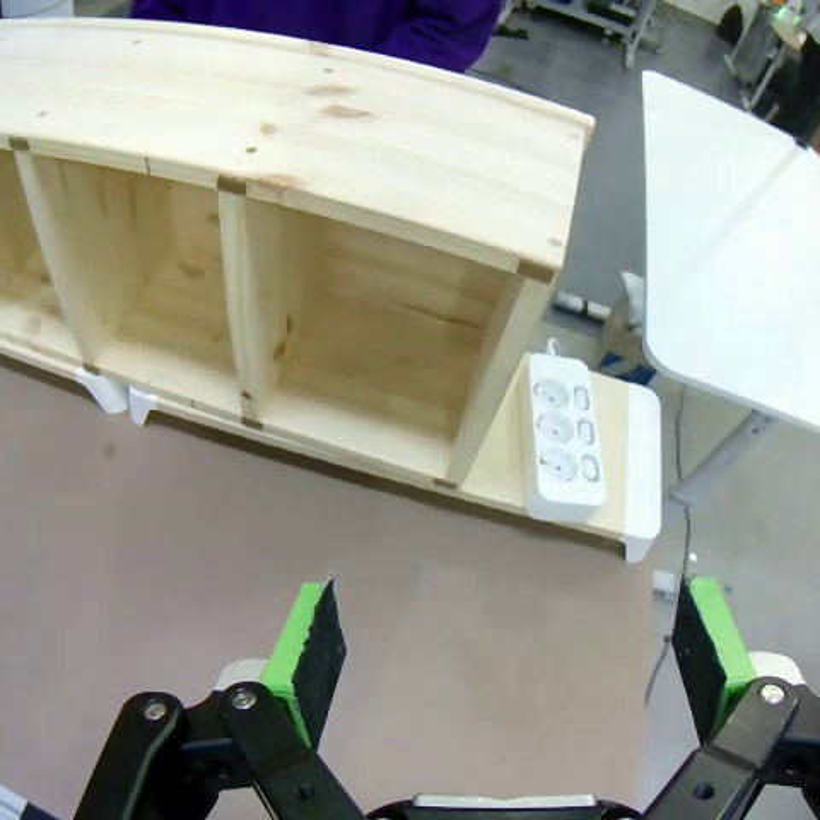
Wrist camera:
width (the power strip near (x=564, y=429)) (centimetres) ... 7.5
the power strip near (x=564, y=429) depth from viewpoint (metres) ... 0.600
